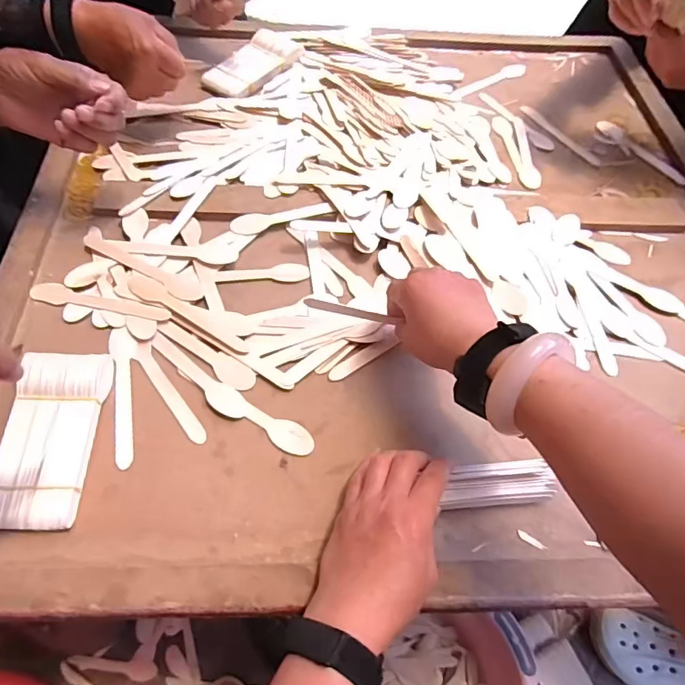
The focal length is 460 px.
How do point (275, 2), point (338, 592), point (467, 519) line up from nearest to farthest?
point (338, 592), point (467, 519), point (275, 2)

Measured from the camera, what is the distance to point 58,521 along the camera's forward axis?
35.1 centimetres

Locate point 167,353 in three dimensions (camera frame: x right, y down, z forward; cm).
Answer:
(-17.8, 1.3, 45.9)

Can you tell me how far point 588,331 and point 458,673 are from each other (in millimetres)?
556

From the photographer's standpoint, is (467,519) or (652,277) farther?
(652,277)

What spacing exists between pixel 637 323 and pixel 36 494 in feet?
2.031

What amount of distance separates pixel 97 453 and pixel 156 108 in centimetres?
53.9

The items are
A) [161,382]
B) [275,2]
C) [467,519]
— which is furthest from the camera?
[275,2]

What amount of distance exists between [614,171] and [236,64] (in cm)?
57.7

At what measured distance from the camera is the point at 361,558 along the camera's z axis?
1.018ft

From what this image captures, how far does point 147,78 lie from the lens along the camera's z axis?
591mm

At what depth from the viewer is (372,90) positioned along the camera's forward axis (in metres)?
0.737

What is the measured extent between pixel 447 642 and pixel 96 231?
779 millimetres

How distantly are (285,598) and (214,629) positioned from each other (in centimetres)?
49.6

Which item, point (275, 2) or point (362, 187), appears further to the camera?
point (275, 2)

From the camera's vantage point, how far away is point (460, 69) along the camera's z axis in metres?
0.817

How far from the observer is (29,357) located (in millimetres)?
412

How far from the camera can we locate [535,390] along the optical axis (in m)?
0.304

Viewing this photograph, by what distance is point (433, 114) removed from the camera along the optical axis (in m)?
0.711

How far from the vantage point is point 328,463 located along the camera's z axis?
1.350 feet

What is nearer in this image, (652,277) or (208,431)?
(208,431)

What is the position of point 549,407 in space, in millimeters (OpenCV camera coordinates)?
(130, 43, 297)

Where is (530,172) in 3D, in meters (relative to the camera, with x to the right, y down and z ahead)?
(0.257, -0.230, 0.678)
